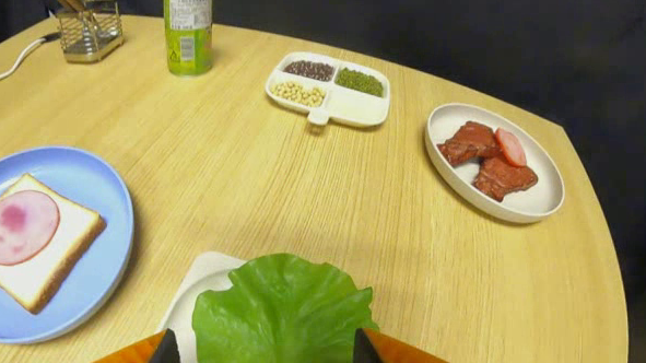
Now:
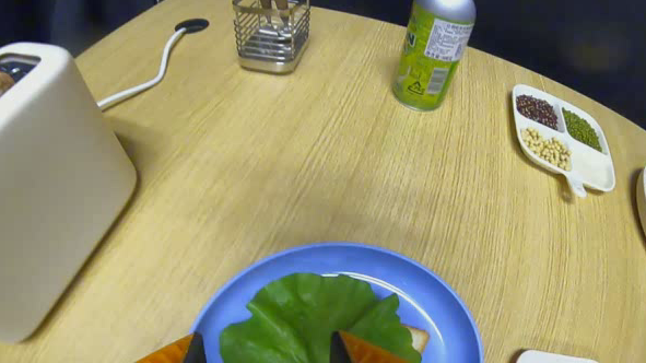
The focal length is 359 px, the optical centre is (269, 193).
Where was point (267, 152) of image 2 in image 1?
[52, 113]
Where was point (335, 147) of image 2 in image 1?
[100, 105]
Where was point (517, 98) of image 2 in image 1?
[289, 62]
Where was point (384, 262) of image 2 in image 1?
[78, 165]
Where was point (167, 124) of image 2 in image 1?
[2, 101]
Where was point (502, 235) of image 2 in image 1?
[215, 158]
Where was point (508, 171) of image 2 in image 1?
[248, 113]
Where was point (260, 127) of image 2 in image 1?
[57, 98]
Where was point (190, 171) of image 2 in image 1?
[2, 128]
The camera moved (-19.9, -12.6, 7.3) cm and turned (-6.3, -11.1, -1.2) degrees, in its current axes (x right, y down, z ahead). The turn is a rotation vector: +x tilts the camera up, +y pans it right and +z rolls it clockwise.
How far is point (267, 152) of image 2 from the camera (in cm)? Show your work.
In image 1: (52, 113)
Lens distortion: too large to triangulate
Estimated depth ≈ 35.9 cm
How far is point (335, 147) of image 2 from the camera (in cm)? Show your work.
In image 1: (100, 105)
Lens distortion: too large to triangulate
Estimated depth ≈ 35.8 cm
